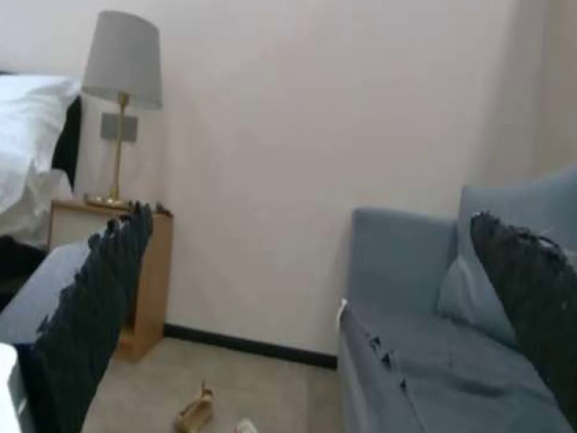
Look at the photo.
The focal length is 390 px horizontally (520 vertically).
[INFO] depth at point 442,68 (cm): 176
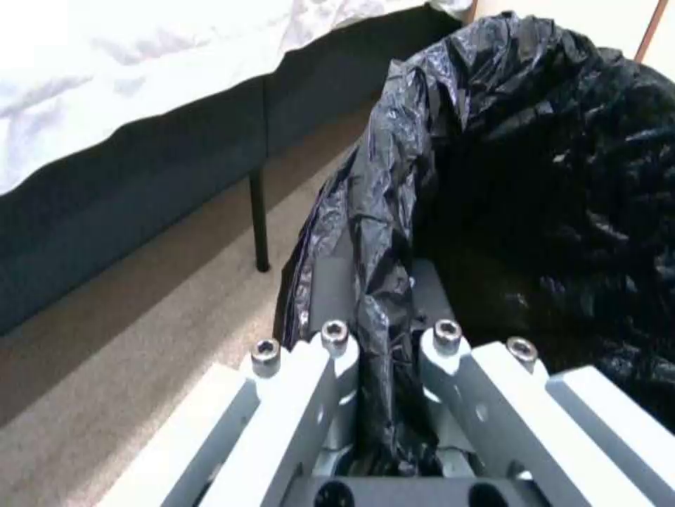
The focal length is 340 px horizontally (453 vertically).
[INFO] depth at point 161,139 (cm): 39
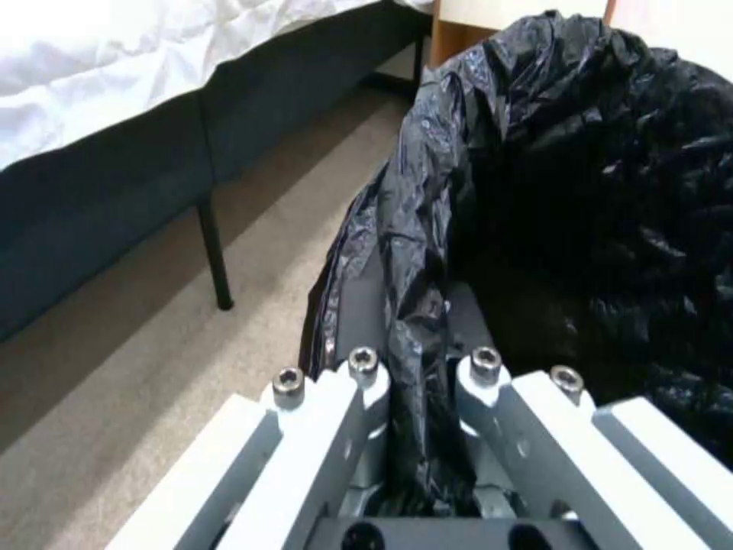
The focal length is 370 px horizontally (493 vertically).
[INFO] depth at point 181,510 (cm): 6
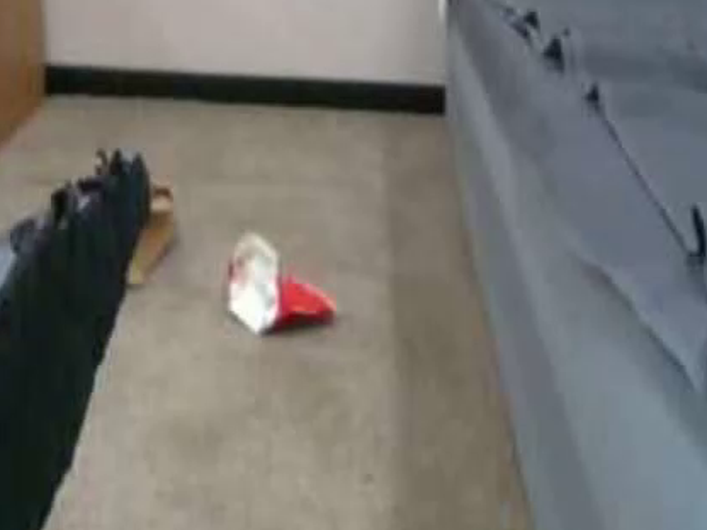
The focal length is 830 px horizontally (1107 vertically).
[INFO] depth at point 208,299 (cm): 112
